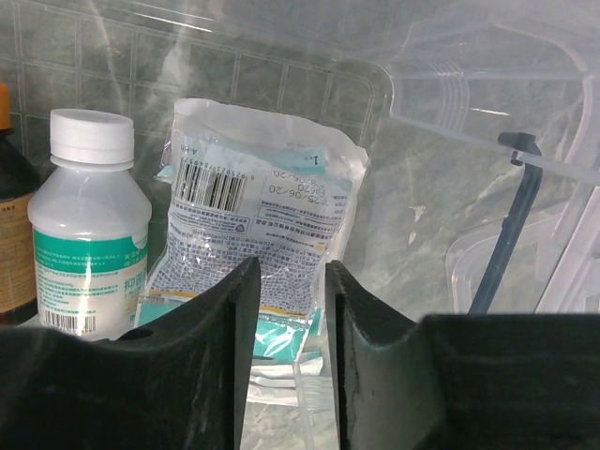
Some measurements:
(1) Tell me the along-axis distance from the gripper's tips to the cap at (84, 136). Tell me briefly.
Solution: Something like 2.8cm.
(2) Distance from the jaw tips to the brown bottle at (20, 178) along the approach axis? Tell me briefly.
Solution: Approximately 2.3cm.
(3) For this frame, decide whether the end effector is aligned with the cap at (84, 136) to within 4.9cm. True or false?
Solution: false
